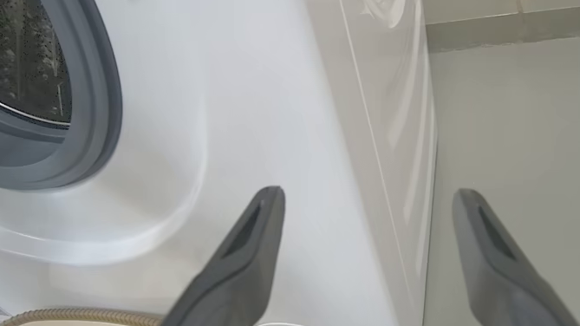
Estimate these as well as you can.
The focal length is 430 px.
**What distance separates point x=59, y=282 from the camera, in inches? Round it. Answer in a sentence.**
The z-distance from the camera to point x=59, y=282 is 19 inches.

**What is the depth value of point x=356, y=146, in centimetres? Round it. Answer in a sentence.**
Relative to the camera, point x=356, y=146 sits at a depth of 25 centimetres.

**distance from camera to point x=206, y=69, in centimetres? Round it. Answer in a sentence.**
From the lens, point x=206, y=69 is about 22 centimetres away.

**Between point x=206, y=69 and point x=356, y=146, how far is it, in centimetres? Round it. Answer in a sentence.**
The Euclidean distance from point x=356, y=146 to point x=206, y=69 measures 9 centimetres.

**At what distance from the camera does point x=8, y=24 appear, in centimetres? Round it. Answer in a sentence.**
In camera coordinates, point x=8, y=24 has a depth of 51 centimetres.

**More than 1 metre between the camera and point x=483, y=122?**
Nope.

